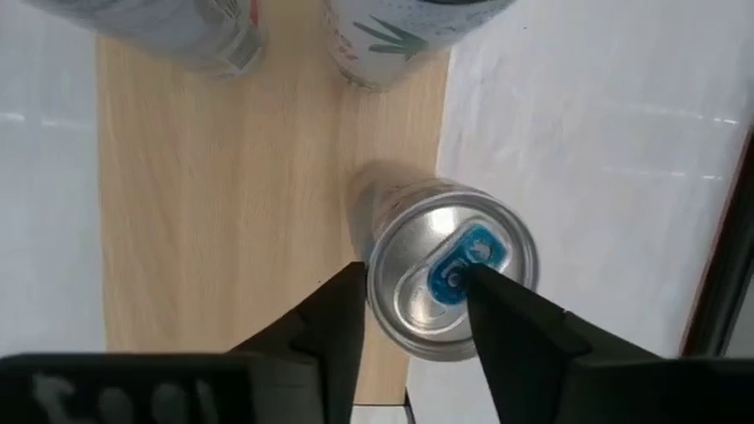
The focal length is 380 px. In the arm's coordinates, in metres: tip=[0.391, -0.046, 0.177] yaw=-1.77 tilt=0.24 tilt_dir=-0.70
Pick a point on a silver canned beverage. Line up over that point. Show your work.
Silver canned beverage: pixel (432, 227)
Where the gripper would land: (416, 275)
Offset right in the picture ≈ 0.004 m
Offset up in the picture ≈ 0.014 m
Picture right, in the arm's axes = (cos(yaw), sin(yaw)) = (cos(-1.77), sin(-1.77)) = (-0.198, -0.980)
Picture up, in the arm's axes = (-sin(yaw), cos(yaw)) = (0.980, -0.198)
Move = offset right · picture right + offset up · picture up = 0.004 · (-0.198, -0.980) + 0.014 · (0.980, -0.198) = (0.013, -0.007) m
New position = tip + move = (0.391, -0.046) + (0.013, -0.007) = (0.404, -0.053) m
Distance to move = √(0.013² + (-0.007)²) = 0.015 m
Lined up before moving (within 0.02 m)? 0.015 < 0.02, so yes
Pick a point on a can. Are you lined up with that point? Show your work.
Can: pixel (205, 33)
Where the gripper would land: (416, 275)
Offset right in the picture ≈ -0.070 m
Offset up in the picture ≈ 0.079 m
Picture right, in the arm's axes = (cos(yaw), sin(yaw)) = (cos(-1.77), sin(-1.77)) = (-0.198, -0.980)
Picture up, in the arm's axes = (-sin(yaw), cos(yaw)) = (0.980, -0.198)
Move = offset right · picture right + offset up · picture up = -0.070 · (-0.198, -0.980) + 0.079 · (0.980, -0.198) = (0.091, 0.053) m
New position = tip + move = (0.391, -0.046) + (0.091, 0.053) = (0.482, 0.007) m
Distance to move = √(0.091² + 0.053²) = 0.105 m
Lined up (within 0.02 m)? 0.105 ≥ 0.02, so no
